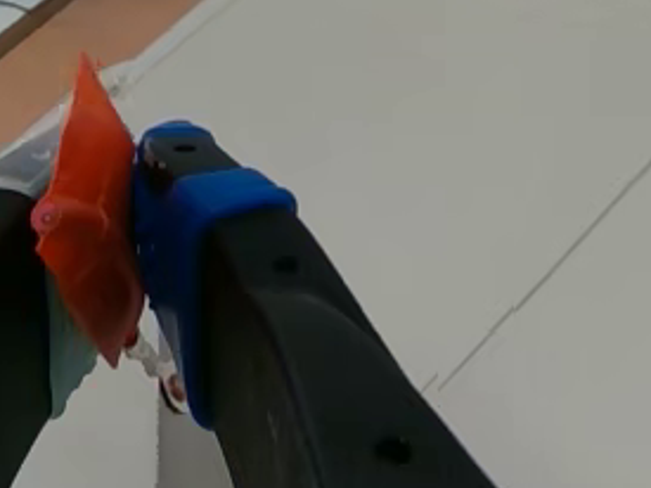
Input: Let me know the depth of point [450, 62]. In mm, please. Number only.
Output: 457
Input: Depth check: which is nearer the camera, point [356, 195] or point [458, 380]?
Output: point [458, 380]
Input: What is the depth value of point [15, 200]? In mm, please. Number only.
Output: 102
Input: please estimate depth for point [460, 22]
In mm, please. Number only.
Output: 470
Input: How far does point [273, 458] lie from the point of view of this shot? In mm, please. Number only.
Output: 79
